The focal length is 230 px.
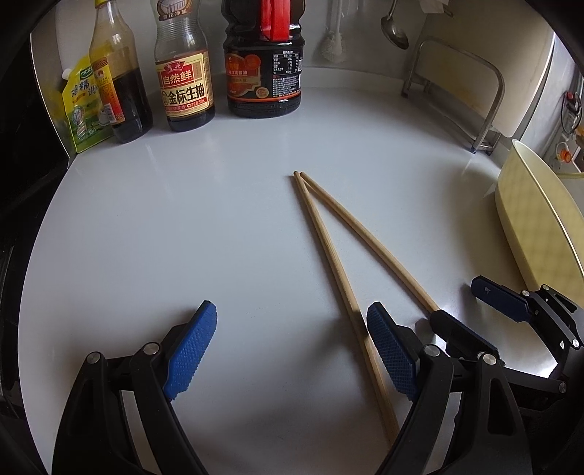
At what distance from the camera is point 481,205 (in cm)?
19.2

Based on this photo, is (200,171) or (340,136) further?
(340,136)

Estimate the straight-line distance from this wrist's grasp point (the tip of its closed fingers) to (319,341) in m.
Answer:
0.029

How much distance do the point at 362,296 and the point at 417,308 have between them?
42mm

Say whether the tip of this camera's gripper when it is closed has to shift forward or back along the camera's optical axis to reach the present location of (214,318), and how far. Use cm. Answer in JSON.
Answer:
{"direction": "back", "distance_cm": 1.8}

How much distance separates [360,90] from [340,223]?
14.17 inches

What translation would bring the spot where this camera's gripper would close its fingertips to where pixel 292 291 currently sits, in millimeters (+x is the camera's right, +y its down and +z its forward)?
(0, -6, 3)

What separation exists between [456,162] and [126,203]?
40.1cm

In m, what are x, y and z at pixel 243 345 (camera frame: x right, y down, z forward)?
(-0.027, 0.057, 0.114)

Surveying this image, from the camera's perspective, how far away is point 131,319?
0.114 meters

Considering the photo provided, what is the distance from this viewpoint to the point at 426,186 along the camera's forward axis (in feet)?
0.644

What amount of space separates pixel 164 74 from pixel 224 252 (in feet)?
0.708

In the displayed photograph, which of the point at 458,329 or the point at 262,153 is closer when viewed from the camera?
the point at 458,329

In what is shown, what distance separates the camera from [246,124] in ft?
0.795

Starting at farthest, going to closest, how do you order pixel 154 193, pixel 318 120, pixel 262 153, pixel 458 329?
1. pixel 318 120
2. pixel 262 153
3. pixel 154 193
4. pixel 458 329

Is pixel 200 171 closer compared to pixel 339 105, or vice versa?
pixel 200 171

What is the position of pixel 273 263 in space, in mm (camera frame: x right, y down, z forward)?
(-12, 13, 143)

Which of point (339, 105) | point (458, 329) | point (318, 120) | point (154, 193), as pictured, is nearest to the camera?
point (458, 329)

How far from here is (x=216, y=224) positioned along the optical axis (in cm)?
15.8

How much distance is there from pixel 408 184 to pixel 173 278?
0.220m

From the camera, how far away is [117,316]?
0.371 ft

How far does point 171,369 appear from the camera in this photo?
6.4 centimetres

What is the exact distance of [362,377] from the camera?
4.16 inches

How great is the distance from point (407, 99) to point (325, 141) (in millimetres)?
328

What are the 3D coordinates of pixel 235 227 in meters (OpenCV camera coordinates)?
(-0.041, -0.012, 0.157)

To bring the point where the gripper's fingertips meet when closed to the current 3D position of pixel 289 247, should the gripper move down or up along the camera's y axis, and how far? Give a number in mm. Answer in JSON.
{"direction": "up", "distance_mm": 32}

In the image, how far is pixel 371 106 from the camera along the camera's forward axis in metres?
0.303
